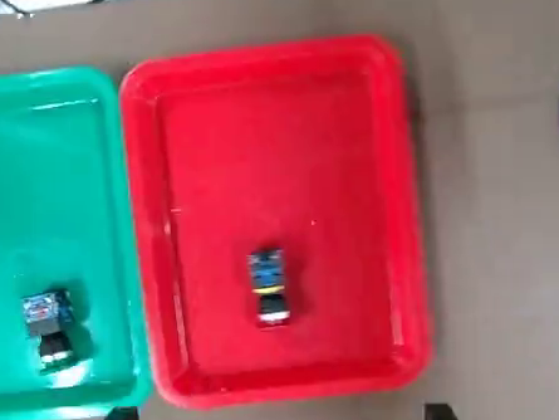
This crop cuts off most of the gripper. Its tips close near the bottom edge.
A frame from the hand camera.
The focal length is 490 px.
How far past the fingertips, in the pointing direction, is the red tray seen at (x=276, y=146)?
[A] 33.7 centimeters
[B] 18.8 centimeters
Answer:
A
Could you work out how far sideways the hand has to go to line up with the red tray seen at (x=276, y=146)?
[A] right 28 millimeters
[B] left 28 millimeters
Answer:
B
